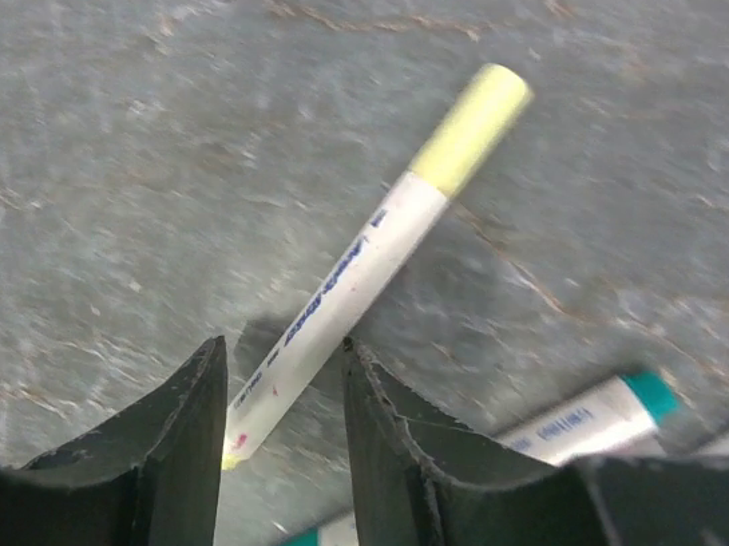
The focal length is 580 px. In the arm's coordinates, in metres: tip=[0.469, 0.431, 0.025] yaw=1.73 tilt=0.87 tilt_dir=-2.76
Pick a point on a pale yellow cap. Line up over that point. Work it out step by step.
Pale yellow cap: at (496, 95)
Spot straight below the gripper: (288, 347)
Gap right in the picture: about 0.050 m
Gap up in the picture: about 0.062 m
Picture right, in the arm's axes = (cos(yaw), sin(yaw)) = (cos(1.73), sin(1.73)) = (-0.159, 0.987)
Picture up, in the arm's axes = (-sin(yaw), cos(yaw)) = (-0.987, -0.159)
Move = gap right * picture right + gap up * picture up = 0.050 * (-0.159, 0.987) + 0.062 * (-0.987, -0.159) = (-0.069, 0.039) m
Target = tip + move = (0.469, 0.431) + (-0.069, 0.039) = (0.400, 0.470) m
Length of the move = sqrt((-0.069)^2 + 0.039^2) = 0.079 m
Lined up before the move (within 0.02 m)? 0.079 >= 0.02, so no
